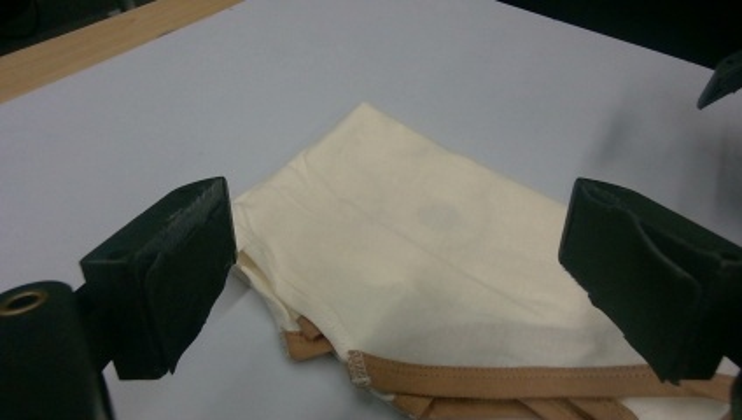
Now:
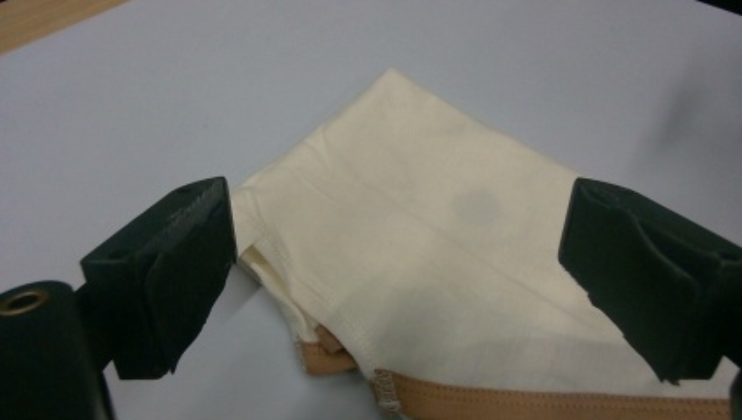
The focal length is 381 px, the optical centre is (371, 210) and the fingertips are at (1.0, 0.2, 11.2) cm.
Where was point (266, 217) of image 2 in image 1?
[255, 228]
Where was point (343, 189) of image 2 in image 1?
[322, 204]
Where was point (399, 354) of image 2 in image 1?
[370, 338]
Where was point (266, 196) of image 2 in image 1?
[255, 210]
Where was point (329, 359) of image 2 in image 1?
[309, 345]
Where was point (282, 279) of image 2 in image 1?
[268, 279]
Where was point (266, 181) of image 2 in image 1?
[255, 197]
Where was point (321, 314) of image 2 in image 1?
[302, 307]
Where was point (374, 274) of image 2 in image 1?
[348, 273]
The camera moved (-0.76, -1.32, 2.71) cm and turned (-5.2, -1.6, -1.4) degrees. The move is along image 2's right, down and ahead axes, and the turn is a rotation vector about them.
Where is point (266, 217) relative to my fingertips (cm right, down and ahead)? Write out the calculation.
Match in image 1: (255, 228)
Lens distortion: small
With the camera's turn undone = (255, 228) rotated by (5.2, 1.6, 1.4) degrees = (267, 191)
Shift in y = 191 − 217 = -26 px
Pixels from centre = 191 − 210 = -19 px
Depth = (focal length × move down − pixels from centre × move ahead) ÷ shift = (381 × (-1.32) − (-19) × 2.71) ÷ (-26) = (-502.92 − (-51.49)) ÷ (-26) = -451.43 ÷ (-26) = 17.4 cm
Right of the camera = (x − centre x) × depth ÷ focal length = (266 − 371) × 17.4 ÷ 381 = -4.8 cm
Down from the camera = (y − centre y) × depth ÷ focal length = (217 − 210) × 17.4 ÷ 381 = 0.3 cm
From the fingertips = (right, down, depth) − fingertips = (-4.8, 0.3, 17.4) − (1.0, 0.2, 11.2) = (-5.8, 0.1, 6.2) cm
Between the fingers? no
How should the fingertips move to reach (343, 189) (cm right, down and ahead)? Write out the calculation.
Match in image 1: (322, 204)
Lens distortion: small
With the camera's turn undone = (322, 204) rotated by (5.2, 1.6, 1.4) degrees = (333, 168)
Shift in y = 168 − 189 = -21 px
Pixels from centre = 168 − 210 = -42 px
Depth = (focal length × move down − pixels from centre × move ahead) ÷ shift = (381 × (-1.32) − (-42) × 2.71) ÷ (-21) = (-502.92 − (-113.82)) ÷ (-21) = -389.1 ÷ (-21) = 18.5 cm
Right of the camera = (x − centre x) × depth ÷ focal length = (343 − 371) × 18.5 ÷ 381 = -1.4 cm
Down from the camera = (y − centre y) × depth ÷ focal length = (189 − 210) × 18.5 ÷ 381 = -1.0 cm
From the fingertips = (right, down, depth) − fingertips = (-1.4, -1.0, 18.5) − (1.0, 0.2, 11.2) = (-2.4, -1.2, 7.3) cm
Between the fingers? no
